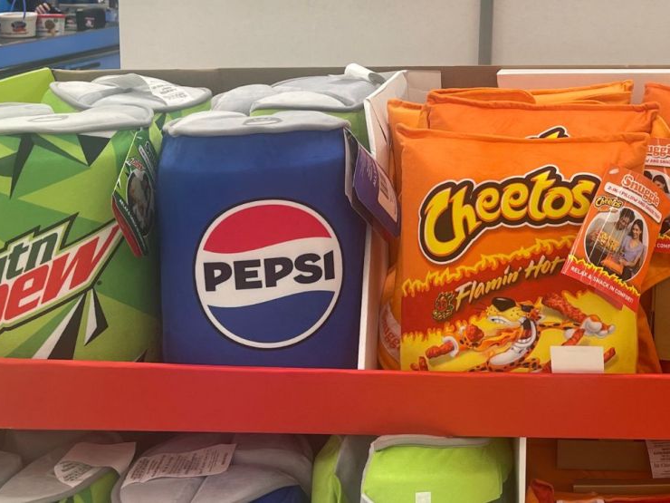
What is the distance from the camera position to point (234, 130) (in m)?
1.28

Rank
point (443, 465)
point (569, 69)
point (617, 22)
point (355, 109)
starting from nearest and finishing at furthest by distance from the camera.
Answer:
1. point (443, 465)
2. point (355, 109)
3. point (569, 69)
4. point (617, 22)

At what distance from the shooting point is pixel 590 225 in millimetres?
1261

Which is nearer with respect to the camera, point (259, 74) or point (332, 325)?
point (332, 325)

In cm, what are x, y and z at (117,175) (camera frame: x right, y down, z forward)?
(-34, -12, 135)

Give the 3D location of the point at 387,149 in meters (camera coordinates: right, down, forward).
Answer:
(0.10, -0.19, 1.60)

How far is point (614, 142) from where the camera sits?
133 cm

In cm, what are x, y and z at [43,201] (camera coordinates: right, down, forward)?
(-45, -8, 132)

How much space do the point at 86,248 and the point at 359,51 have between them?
1769 millimetres

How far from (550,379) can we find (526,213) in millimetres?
251

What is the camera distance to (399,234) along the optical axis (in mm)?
1396

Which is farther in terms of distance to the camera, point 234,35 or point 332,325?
point 234,35

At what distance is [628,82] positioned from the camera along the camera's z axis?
1744 millimetres

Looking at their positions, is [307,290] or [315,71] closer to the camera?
[307,290]

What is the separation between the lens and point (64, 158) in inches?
51.8

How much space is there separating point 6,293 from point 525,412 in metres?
0.80

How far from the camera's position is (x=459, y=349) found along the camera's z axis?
4.26 feet

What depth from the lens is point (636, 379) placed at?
1.22m

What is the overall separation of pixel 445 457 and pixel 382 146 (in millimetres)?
559

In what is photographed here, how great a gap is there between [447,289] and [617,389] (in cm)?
28

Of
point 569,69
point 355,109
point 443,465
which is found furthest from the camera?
point 569,69

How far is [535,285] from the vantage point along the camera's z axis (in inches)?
51.2

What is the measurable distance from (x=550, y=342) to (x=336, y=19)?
1.84 metres
